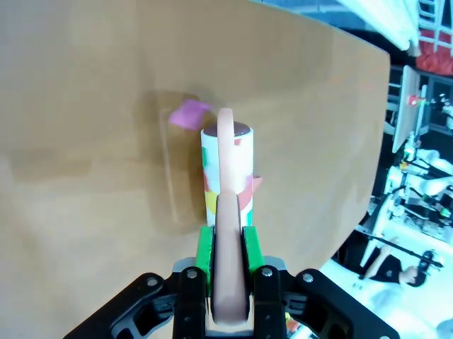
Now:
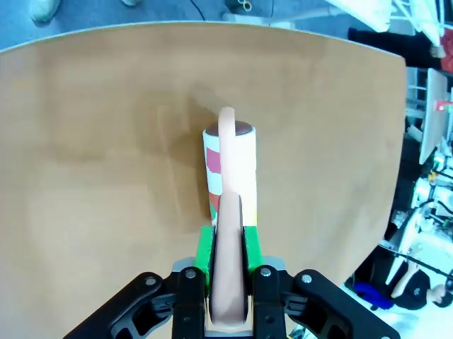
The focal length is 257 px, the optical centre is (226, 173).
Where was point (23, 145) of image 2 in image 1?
[146, 76]
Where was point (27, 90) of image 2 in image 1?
[157, 27]
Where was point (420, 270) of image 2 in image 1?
[390, 255]
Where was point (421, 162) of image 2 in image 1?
[394, 151]
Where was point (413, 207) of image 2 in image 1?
[385, 193]
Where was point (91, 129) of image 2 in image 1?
[203, 74]
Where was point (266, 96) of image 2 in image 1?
[307, 72]
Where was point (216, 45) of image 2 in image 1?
[283, 27]
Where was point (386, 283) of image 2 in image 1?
[361, 265]
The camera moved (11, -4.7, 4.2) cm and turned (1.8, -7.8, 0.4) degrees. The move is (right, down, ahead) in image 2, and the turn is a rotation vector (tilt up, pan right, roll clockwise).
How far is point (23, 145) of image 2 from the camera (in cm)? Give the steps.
In image 1: (146, 76)
Lens distortion: too large to triangulate
Estimated depth ≈ 14.3 cm
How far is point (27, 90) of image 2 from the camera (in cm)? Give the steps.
In image 1: (157, 27)
Lens distortion: too large to triangulate
Estimated depth ≈ 13.5 cm
